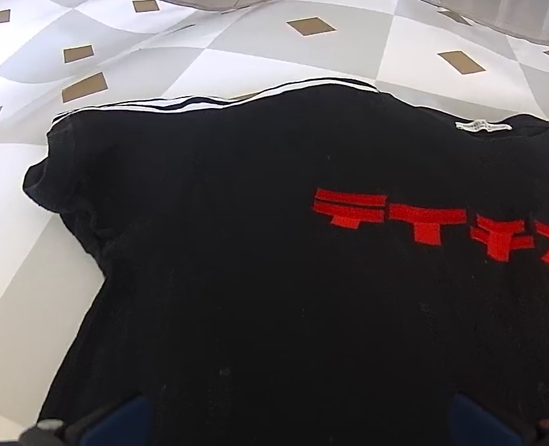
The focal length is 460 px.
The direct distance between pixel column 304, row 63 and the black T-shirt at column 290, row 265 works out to 26.9 centimeters.
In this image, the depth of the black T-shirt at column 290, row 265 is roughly 23.5 centimeters.
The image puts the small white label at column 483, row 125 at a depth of 32.0 centimeters.
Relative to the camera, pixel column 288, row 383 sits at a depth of 19.1 centimeters.
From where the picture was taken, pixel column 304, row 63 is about 43.5 centimeters away.
